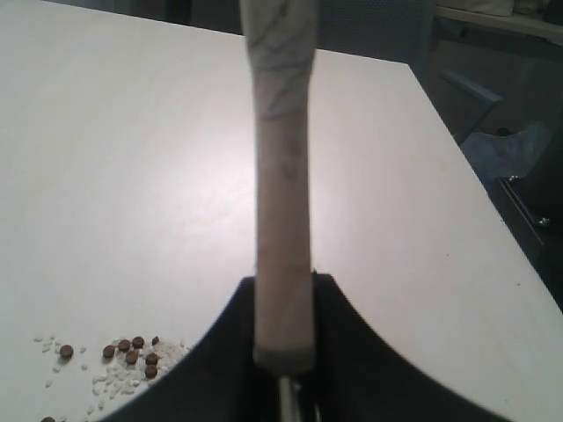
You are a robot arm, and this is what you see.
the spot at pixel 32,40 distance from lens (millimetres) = 607
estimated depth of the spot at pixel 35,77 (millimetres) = 530
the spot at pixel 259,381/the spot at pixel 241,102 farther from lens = spot at pixel 241,102
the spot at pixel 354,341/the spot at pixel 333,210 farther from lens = spot at pixel 333,210
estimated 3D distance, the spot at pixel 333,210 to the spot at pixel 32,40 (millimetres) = 490
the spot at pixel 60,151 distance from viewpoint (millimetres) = 427
